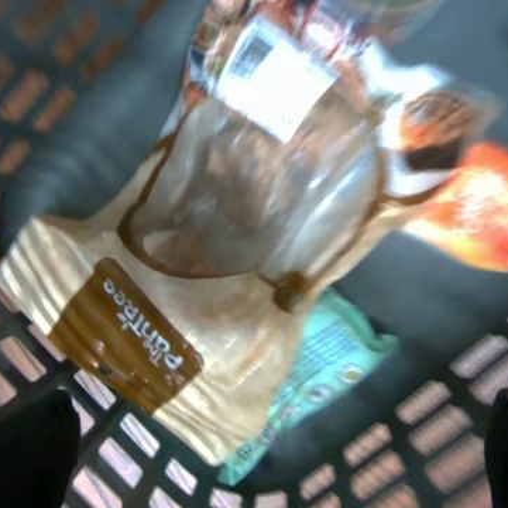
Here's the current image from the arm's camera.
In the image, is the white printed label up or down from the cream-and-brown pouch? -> up
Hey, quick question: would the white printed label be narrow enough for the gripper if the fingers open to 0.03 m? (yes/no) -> no
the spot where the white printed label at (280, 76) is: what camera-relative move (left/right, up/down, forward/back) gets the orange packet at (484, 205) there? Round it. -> left 0.10 m / up 0.06 m / back 0.01 m
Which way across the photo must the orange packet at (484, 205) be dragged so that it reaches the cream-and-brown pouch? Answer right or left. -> left
